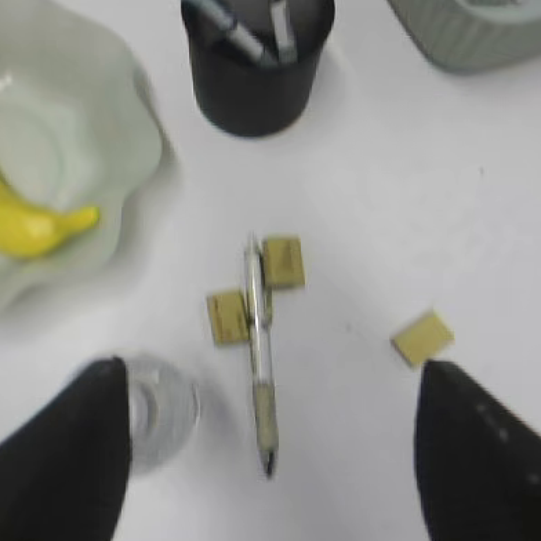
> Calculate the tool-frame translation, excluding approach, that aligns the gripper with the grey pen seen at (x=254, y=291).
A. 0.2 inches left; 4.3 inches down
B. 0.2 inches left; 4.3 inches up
A
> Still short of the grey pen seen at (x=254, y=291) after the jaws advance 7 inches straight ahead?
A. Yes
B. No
A
